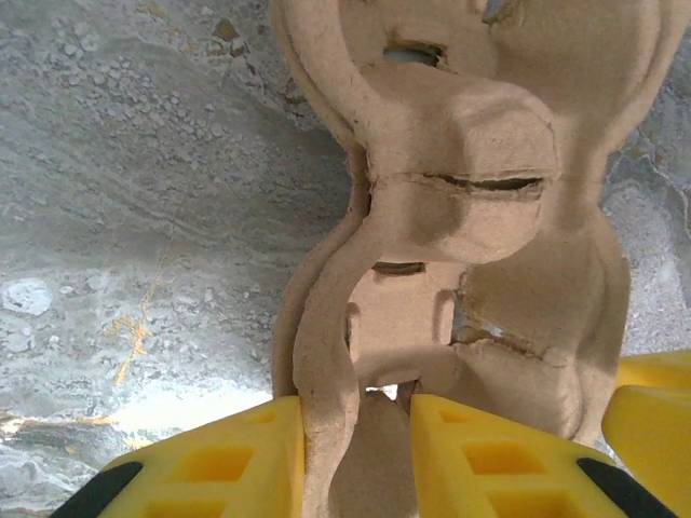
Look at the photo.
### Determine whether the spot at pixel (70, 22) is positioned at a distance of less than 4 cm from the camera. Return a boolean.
false

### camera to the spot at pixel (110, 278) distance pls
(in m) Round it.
0.11 m

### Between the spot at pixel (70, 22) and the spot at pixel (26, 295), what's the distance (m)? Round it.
0.07 m

